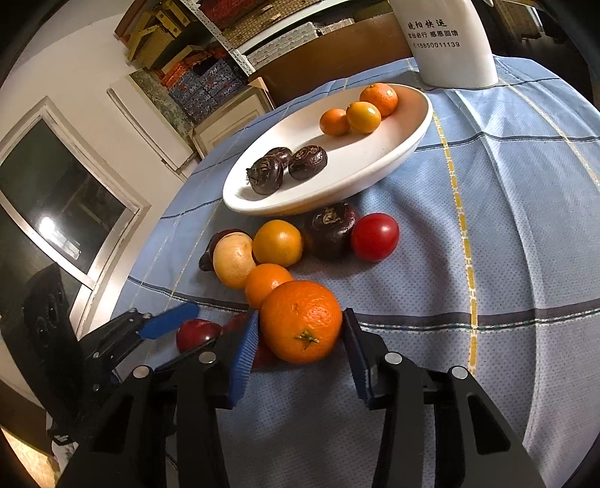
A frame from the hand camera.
lens-to-small red tomato at (374, 237) distance - 12.9 centimetres
the green stem star at (307, 337) observed depth - 10.3 centimetres
the spot at (383, 181) depth estimate - 18.0 centimetres
the spot at (410, 247) depth estimate - 13.6 centimetres
the spot at (452, 241) depth value - 12.0 centimetres
the spot at (122, 245) distance from lens - 103.3 centimetres
viewer distance to the spot at (413, 392) - 5.8 centimetres
the spot at (260, 396) depth - 12.8 centimetres
